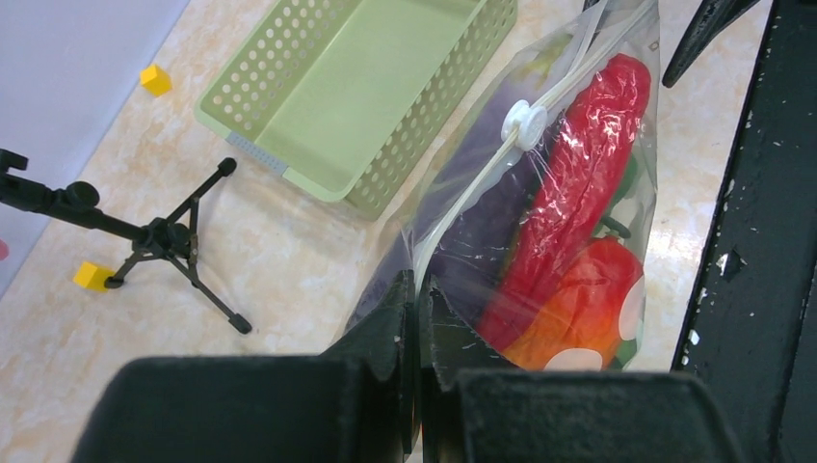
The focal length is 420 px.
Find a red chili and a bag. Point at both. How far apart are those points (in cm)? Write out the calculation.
Red chili: pixel (605, 111), depth ~ 16.3 cm
Bag: pixel (523, 217), depth ~ 15.5 cm
Gap across the image ~ 5.4 cm
Depth gap = 16.3 - 15.5 = 0.8 cm
Total distance = sqrt(gap across the image**2 + depth gap**2) = sqrt(5.4**2 + 0.8**2) = 5.5 cm
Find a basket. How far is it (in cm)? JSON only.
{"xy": [335, 92], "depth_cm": 47.4}
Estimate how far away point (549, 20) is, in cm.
42.8
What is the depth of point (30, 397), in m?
0.453
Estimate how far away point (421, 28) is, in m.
0.470
